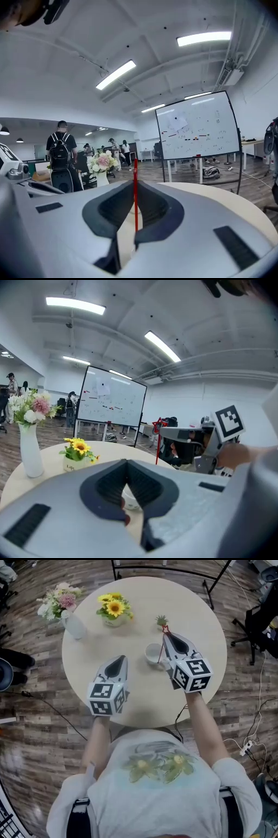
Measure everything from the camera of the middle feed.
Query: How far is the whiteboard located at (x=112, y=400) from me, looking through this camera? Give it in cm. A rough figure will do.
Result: Its depth is about 132 cm.
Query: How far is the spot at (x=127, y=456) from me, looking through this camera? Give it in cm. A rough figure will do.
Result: Its depth is about 65 cm.
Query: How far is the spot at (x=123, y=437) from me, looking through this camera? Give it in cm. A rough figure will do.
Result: Its depth is about 307 cm.
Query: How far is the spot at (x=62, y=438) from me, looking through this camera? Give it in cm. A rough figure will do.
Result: Its depth is about 166 cm.
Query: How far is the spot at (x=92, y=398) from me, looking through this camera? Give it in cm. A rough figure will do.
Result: Its depth is about 113 cm.
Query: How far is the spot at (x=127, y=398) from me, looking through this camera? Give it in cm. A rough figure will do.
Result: Its depth is about 146 cm.
